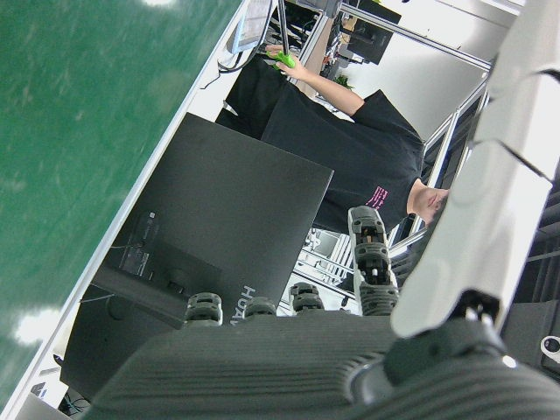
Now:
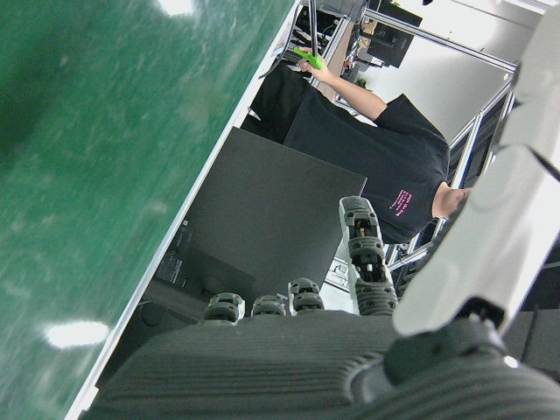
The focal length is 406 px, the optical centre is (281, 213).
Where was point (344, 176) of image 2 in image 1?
[312, 168]
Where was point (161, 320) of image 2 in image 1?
[128, 314]
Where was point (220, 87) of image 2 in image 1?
[168, 70]
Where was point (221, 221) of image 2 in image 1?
[189, 214]
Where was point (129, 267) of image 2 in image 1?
[69, 254]
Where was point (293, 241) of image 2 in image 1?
[261, 233]
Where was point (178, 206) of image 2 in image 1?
[125, 192]
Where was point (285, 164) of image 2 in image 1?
[253, 155]
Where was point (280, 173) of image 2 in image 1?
[248, 165]
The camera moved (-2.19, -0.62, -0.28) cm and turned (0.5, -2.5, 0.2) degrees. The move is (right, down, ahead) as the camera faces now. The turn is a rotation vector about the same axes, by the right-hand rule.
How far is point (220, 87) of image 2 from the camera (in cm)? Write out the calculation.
Same point in image 1: (168, 70)
Lens distortion: small
Without the rotation = (168, 70) rotated by (-0.5, 2.5, -0.2) degrees = (187, 76)
Disparity in x = 187 - 220 = -33 px
Pixels from centre = 187 - 281 = -94 px
Depth = (focal length × move right - pixels from centre × move ahead) / disparity = (406 × (-2.19) - (-94) × (-0.28)) / (-33) = (-889.14 - 26.32) / (-33) = -915.46 / (-33) = 27.7 cm
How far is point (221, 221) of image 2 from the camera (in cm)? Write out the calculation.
Same point in image 1: (189, 214)
Lens distortion: small
Without the rotation = (189, 214) rotated by (-0.5, 2.5, -0.2) degrees = (207, 218)
Disparity in x = 207 - 221 = -14 px
Pixels from centre = 207 - 281 = -74 px
Depth = (focal length × move right - pixels from centre × move ahead) / disparity = (406 × (-2.19) - (-74) × (-0.28)) / (-14) = (-889.14 - 20.72) / (-14) = -909.86 / (-14) = 65.0 cm
